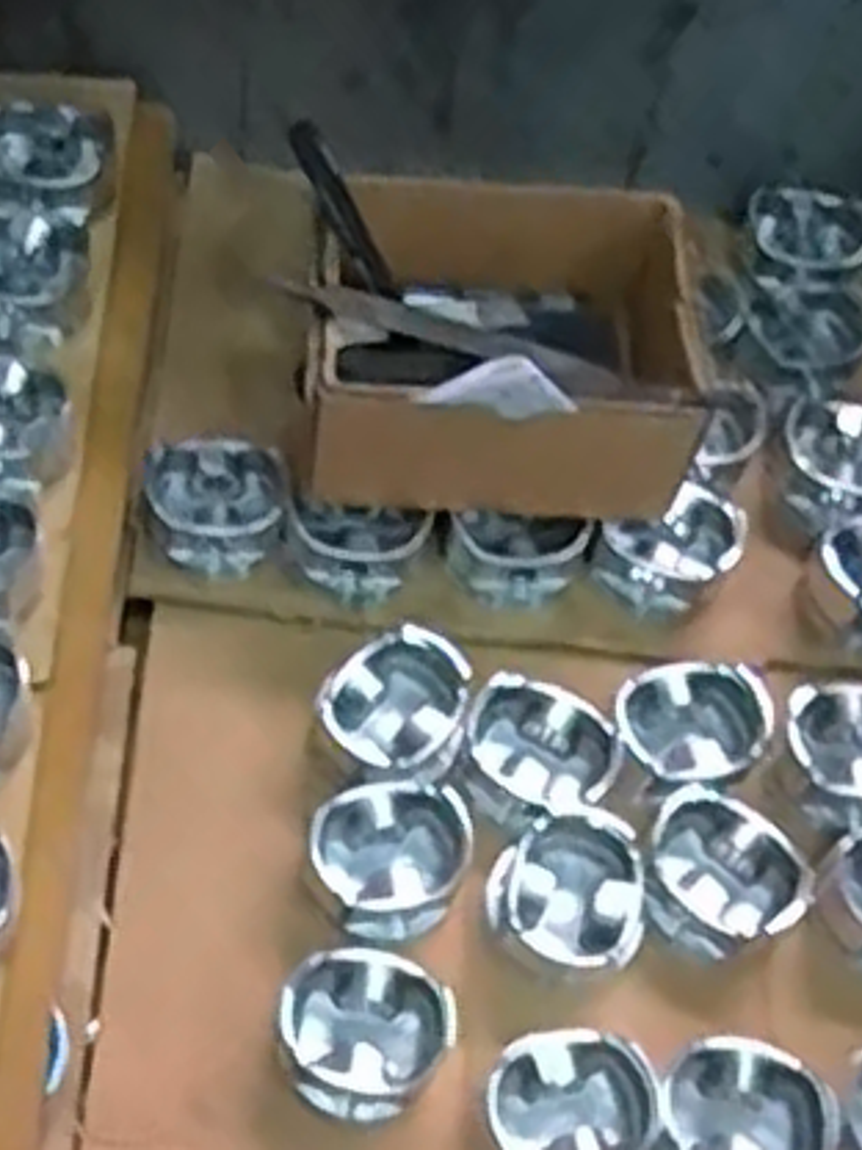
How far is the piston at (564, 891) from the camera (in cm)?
77.8
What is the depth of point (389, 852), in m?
0.758
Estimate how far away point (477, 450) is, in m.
0.801
